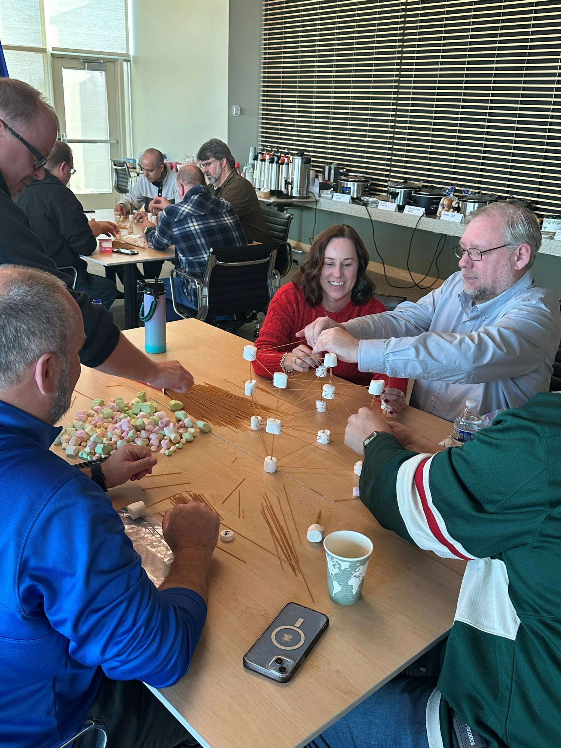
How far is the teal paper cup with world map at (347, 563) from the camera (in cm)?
117.5
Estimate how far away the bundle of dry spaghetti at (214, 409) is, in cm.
203.1
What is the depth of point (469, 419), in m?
1.757
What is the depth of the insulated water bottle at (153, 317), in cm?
241.6
